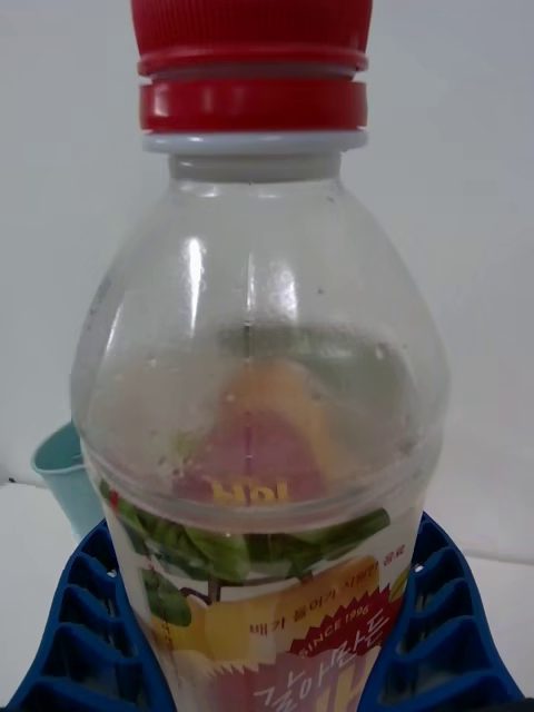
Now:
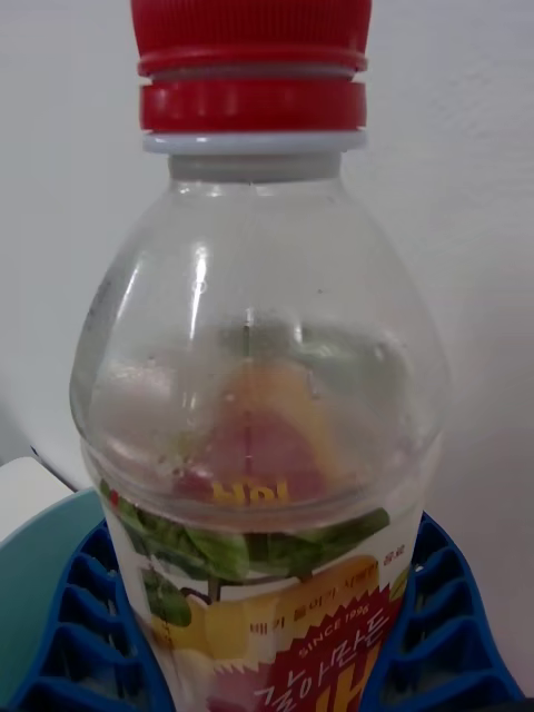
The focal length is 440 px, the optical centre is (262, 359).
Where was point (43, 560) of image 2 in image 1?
[69, 450]
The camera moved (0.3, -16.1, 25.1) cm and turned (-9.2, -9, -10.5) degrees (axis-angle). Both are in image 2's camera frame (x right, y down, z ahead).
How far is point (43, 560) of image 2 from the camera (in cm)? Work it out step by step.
Match in image 1: (69, 450)
Lens distortion: small
Without the rotation = (69, 450) rotated by (9.2, 9, 10.5) degrees = (142, 347)
Shift in y = 347 - 560 = -213 px
Pixels from centre = 347 - 359 = -12 px
Depth = (focal length * move down - pixels from centre * move ahead) / shift = (440 * (-16.1) - (-12) * 25.1) / (-213) = (-7084 - (-301.2)) / (-213) = -6782.8 / (-213) = 31.8 cm
